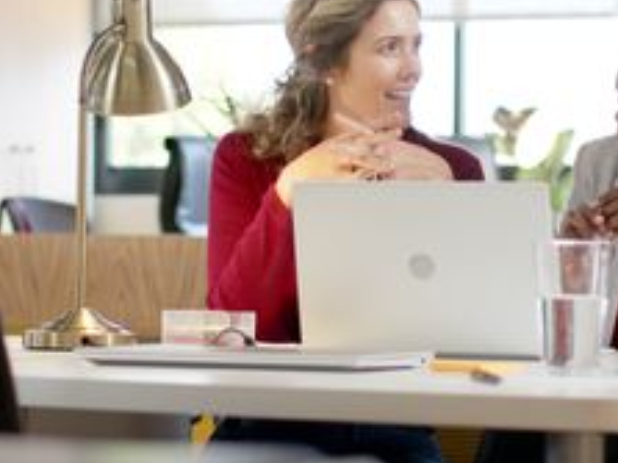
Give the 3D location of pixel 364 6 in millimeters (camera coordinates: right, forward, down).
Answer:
(86, 4089, -347)

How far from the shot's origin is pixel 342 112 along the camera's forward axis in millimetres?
4014

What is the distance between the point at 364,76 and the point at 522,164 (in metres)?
3.71

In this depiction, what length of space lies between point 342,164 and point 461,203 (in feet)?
2.86

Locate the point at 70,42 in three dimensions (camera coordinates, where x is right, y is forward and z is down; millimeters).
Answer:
(-815, 9020, -644)

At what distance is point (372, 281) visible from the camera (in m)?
2.86

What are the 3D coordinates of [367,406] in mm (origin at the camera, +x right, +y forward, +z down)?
(51, 2328, 154)

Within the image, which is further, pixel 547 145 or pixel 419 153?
pixel 547 145

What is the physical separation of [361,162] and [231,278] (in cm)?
27

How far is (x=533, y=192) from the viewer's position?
2.76 meters

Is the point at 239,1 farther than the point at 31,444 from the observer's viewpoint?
Yes

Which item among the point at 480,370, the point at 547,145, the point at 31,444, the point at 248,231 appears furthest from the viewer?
the point at 547,145

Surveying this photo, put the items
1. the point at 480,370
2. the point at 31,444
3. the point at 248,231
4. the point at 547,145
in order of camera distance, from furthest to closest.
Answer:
the point at 547,145 → the point at 248,231 → the point at 480,370 → the point at 31,444

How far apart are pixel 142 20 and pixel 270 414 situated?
3.05 ft

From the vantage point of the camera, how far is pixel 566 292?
2.52m

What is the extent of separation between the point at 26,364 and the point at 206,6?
6209 mm

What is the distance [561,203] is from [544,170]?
0.43 m

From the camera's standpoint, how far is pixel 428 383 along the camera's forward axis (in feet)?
7.88

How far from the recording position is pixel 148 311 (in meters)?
4.52

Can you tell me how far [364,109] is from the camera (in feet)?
13.1

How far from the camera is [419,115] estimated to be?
8745 mm

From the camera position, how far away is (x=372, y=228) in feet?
9.29

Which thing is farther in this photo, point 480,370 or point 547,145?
point 547,145
